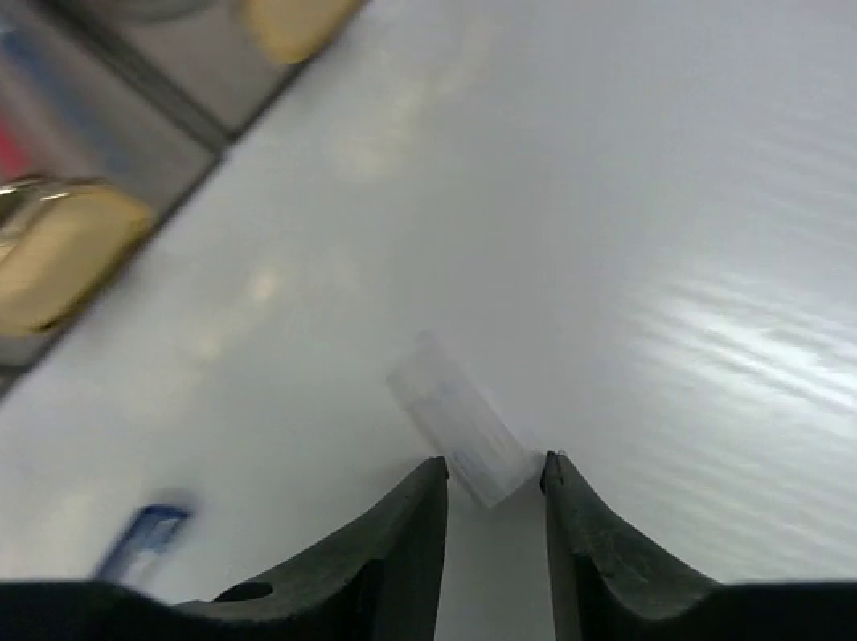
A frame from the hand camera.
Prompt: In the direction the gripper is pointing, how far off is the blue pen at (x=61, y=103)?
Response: Approximately 38 mm

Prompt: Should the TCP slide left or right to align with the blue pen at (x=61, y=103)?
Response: Left

